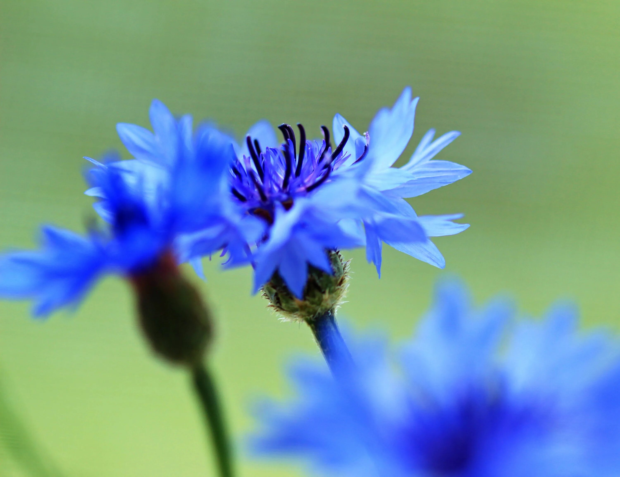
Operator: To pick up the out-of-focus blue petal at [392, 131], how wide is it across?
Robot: 0.2 inches
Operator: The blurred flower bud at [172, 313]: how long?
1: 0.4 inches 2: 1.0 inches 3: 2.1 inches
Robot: 1
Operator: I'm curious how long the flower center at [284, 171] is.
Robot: 0.7 inches
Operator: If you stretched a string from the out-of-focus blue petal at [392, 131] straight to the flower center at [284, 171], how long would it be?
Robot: 0.6 inches
